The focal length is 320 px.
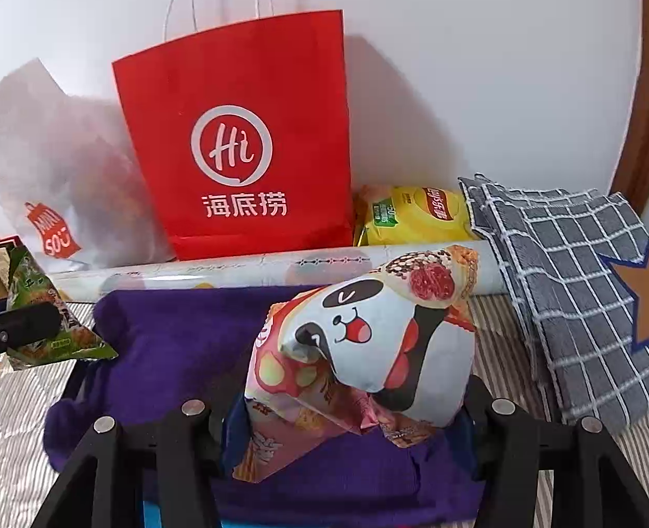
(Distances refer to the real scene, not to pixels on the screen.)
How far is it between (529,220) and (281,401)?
348 mm

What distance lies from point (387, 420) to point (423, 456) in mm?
137

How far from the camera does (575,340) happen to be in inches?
8.30

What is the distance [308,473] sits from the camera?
0.648 ft

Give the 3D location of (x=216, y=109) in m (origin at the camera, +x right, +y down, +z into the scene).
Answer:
(-0.100, -0.138, 0.254)

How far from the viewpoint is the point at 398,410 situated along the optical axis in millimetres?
73

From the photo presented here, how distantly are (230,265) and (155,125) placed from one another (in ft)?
0.54

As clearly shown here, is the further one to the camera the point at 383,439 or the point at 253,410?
the point at 383,439

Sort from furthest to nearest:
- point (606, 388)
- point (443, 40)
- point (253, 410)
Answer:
point (443, 40)
point (606, 388)
point (253, 410)

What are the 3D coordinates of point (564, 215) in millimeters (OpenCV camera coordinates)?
(292, -59, 309)

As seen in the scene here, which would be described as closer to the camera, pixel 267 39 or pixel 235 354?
pixel 267 39

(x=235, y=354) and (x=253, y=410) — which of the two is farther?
(x=235, y=354)

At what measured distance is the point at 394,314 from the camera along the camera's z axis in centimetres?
7.9

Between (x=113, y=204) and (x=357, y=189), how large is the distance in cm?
32.0

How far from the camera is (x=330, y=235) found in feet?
1.11

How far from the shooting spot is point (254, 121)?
261 millimetres

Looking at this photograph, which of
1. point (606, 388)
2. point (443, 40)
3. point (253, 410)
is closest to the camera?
point (253, 410)

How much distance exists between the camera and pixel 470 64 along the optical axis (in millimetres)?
301

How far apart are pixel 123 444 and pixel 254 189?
27.5 cm

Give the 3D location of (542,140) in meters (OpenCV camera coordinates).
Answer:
(0.303, -0.175, 0.349)

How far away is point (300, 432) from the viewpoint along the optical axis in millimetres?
93

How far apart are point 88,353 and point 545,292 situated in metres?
0.34

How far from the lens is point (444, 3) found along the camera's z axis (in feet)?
0.83
